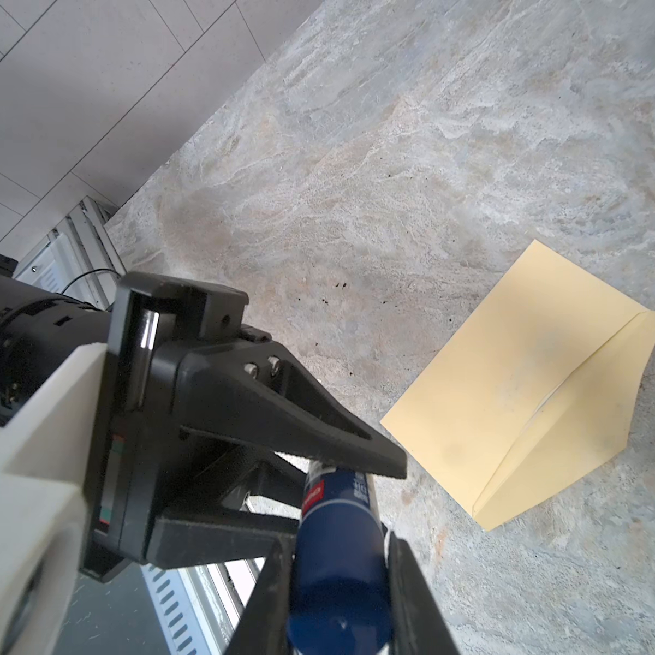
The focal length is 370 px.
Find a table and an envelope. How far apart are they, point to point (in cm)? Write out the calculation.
Table: at (405, 170), depth: about 41.6 cm
Envelope: at (507, 385), depth: about 32.7 cm
Gap across the image: about 23.4 cm
Depth gap = 41.6 - 32.7 = 8.9 cm
Straight-line distance = sqrt(gap across the image^2 + depth gap^2) = sqrt(23.4^2 + 8.9^2) = 25.0 cm
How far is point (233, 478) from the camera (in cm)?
15.1
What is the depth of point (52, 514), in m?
0.06
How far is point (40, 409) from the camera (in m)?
0.08
